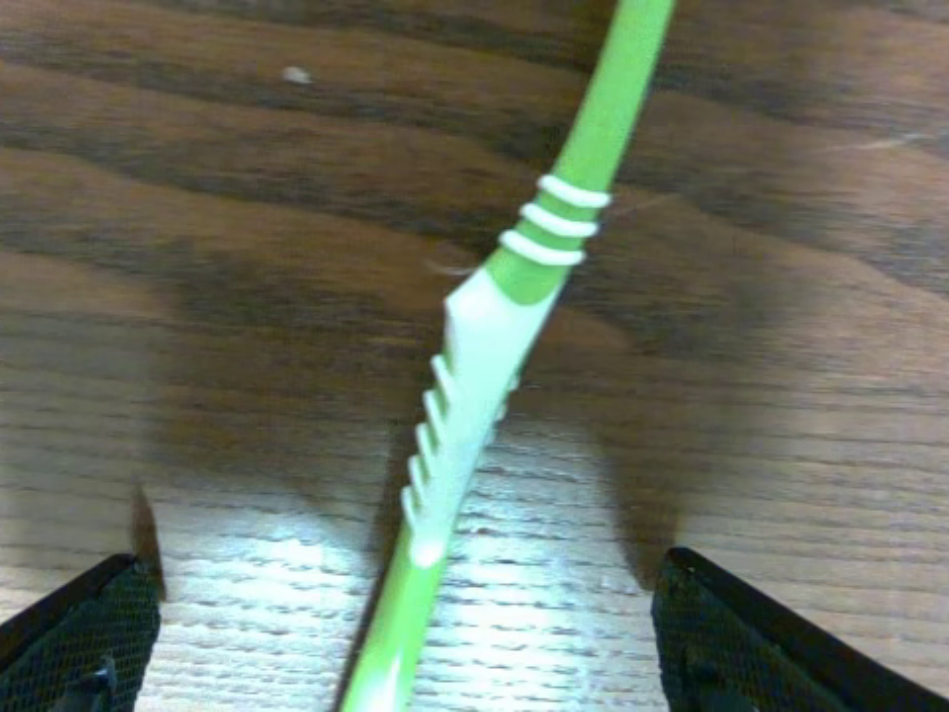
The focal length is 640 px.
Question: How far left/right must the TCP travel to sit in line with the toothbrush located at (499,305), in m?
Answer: right 0.013

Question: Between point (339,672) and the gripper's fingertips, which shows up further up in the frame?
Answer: the gripper's fingertips

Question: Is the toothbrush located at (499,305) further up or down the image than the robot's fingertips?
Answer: up

